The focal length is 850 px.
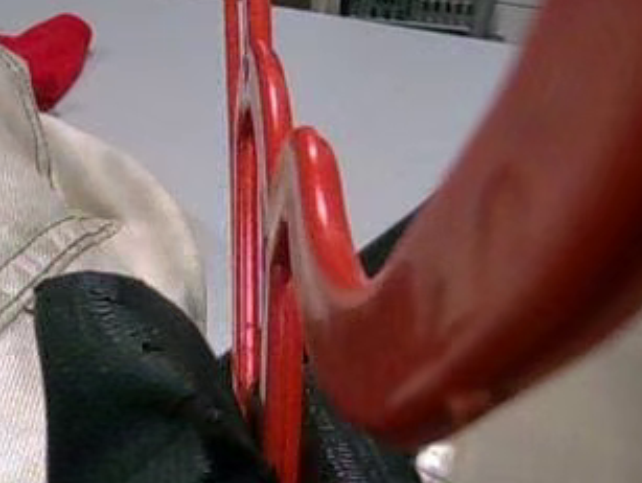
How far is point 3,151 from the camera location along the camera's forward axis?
21.4 centimetres

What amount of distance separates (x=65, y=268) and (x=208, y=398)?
140 mm

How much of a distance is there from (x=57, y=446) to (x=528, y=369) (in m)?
0.043

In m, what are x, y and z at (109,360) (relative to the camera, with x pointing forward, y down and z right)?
(0.071, 0.010, -0.018)

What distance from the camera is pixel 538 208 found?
0.047 m

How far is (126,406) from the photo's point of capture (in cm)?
6.7

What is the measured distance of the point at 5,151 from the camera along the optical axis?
21.5cm

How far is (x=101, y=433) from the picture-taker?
6.7 cm

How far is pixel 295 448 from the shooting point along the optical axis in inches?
2.90

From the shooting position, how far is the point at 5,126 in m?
0.235

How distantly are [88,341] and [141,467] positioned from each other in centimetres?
1.6

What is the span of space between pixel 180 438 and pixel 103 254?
0.515 feet

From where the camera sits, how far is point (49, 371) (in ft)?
0.250

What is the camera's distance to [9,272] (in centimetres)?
18.1

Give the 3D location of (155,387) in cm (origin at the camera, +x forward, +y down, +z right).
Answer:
(6.6, 1.2, -1.3)

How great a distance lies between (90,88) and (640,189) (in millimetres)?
424

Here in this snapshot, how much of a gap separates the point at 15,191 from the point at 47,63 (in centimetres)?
22.8

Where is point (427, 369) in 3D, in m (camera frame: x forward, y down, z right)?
(0.053, 0.008, 0.006)
